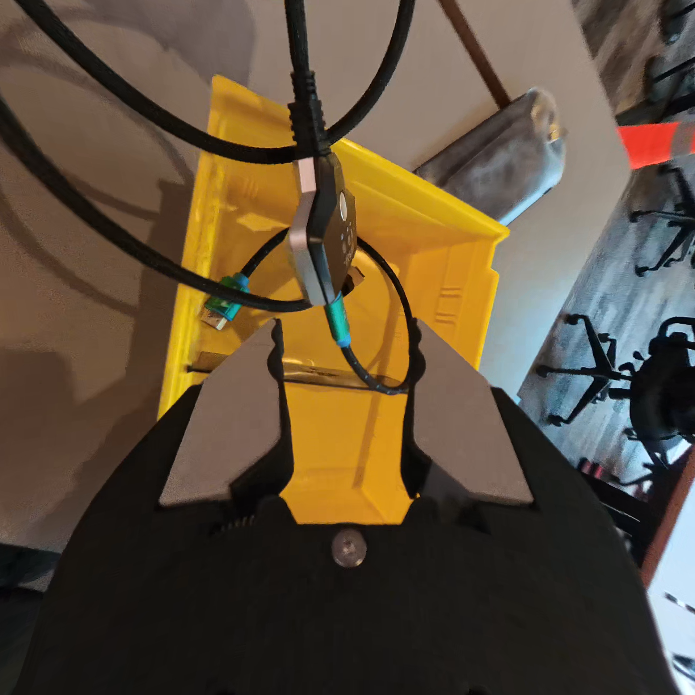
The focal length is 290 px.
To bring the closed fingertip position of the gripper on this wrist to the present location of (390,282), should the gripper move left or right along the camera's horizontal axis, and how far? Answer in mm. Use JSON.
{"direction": "right", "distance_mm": 45}

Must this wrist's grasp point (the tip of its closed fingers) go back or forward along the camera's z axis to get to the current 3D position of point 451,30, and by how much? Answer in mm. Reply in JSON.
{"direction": "forward", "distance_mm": 141}

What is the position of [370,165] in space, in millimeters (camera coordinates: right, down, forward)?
(14, -109, 175)

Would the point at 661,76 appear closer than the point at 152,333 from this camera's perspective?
No

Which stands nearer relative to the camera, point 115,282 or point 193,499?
point 193,499

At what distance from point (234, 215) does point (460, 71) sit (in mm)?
288

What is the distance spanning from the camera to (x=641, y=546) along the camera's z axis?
956mm

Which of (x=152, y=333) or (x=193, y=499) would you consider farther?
(x=152, y=333)

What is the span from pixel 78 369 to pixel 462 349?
0.290m

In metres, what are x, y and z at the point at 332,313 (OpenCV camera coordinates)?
(-0.008, -0.019, 0.159)

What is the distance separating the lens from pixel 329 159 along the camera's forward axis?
14.0 cm

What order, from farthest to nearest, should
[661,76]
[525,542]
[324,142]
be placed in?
[661,76], [324,142], [525,542]

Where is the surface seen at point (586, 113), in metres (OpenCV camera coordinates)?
(0.329, -0.322, 0.402)

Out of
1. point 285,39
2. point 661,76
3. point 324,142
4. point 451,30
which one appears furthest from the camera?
point 661,76

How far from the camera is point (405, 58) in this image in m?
0.278

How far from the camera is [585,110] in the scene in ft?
1.316

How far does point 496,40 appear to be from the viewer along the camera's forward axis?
1.046 feet

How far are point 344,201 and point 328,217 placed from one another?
3.1 centimetres

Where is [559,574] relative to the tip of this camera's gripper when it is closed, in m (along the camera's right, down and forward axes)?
(0.037, 0.053, -0.103)

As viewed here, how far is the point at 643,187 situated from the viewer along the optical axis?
1.903m

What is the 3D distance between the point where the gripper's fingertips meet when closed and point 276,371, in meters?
0.061

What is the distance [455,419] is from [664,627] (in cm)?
168.9

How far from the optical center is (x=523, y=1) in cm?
32.6

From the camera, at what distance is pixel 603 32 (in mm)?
1508

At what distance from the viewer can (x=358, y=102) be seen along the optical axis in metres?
0.140

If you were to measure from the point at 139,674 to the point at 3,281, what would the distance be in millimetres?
256

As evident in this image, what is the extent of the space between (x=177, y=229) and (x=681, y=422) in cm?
201.8
